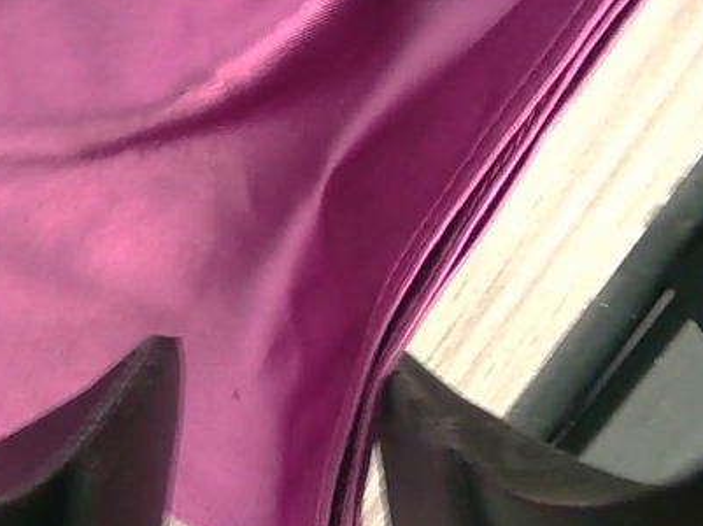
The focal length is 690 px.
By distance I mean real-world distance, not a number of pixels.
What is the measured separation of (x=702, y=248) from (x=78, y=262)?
0.212m

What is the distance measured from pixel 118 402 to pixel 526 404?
18.7cm

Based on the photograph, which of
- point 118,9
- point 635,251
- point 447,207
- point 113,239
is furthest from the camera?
point 635,251

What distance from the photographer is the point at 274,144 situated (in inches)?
6.76

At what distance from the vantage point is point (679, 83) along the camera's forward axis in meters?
0.210

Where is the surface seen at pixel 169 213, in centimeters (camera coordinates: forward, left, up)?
(17.2, 4.6, 1.3)

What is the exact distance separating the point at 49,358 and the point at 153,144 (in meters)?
0.064

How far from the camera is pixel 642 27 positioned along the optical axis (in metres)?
0.199

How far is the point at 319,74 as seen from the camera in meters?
0.169

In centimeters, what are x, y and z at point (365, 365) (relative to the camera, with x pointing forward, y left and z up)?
(12.7, -0.2, -1.9)

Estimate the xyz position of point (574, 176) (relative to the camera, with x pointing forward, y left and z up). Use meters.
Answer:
(0.211, -0.066, 0.026)

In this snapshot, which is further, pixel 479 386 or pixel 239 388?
pixel 479 386

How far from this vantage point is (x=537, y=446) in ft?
0.297

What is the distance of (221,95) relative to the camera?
164 mm

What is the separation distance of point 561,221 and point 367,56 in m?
0.085

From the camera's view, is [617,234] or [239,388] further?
[617,234]

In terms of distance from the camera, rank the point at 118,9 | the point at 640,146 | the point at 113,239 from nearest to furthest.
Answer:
1. the point at 118,9
2. the point at 113,239
3. the point at 640,146

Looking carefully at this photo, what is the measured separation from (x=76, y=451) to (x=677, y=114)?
19.8 centimetres

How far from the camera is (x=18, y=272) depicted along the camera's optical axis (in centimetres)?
16.4

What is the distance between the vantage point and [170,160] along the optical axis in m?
0.167

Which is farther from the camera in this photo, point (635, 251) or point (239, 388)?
point (635, 251)

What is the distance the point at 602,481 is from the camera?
7.4 cm

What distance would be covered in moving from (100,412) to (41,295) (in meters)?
0.084
